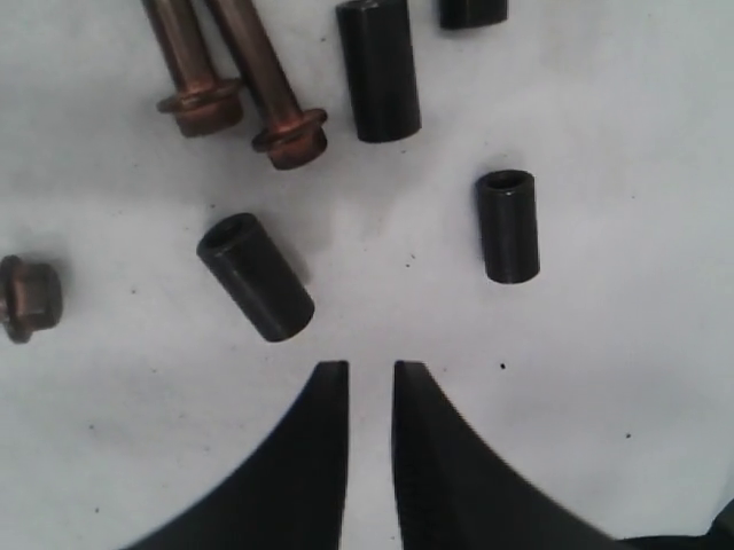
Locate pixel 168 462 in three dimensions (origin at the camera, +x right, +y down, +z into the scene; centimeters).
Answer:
(-6.2, 6.5, 17.6)

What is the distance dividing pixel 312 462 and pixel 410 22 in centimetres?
11.7

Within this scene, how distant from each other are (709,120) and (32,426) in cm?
23.9

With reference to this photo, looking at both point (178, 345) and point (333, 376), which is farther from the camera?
point (178, 345)

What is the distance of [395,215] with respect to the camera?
173 millimetres

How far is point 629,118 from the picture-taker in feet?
0.628

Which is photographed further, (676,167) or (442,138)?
(676,167)

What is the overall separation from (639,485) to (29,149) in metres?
0.298

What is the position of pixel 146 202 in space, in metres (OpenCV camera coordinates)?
(-0.056, -0.012, 0.144)

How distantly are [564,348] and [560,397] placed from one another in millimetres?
24

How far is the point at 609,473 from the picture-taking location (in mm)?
272

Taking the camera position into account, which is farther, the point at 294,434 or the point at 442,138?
the point at 442,138

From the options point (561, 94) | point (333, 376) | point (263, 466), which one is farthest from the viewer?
point (561, 94)

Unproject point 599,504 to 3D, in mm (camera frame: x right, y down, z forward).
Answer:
(113, 124, 279)

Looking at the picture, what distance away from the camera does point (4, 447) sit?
6.09 inches

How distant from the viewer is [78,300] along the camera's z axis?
0.482ft

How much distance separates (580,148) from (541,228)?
29 millimetres

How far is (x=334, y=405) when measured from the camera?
3.72 inches

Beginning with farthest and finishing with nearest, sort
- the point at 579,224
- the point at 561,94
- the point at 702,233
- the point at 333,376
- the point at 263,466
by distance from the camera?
1. the point at 702,233
2. the point at 579,224
3. the point at 561,94
4. the point at 333,376
5. the point at 263,466

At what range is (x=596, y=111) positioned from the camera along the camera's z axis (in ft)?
0.608

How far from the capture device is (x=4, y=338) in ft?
0.472

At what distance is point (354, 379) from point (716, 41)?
6.56 inches

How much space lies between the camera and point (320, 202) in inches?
6.36
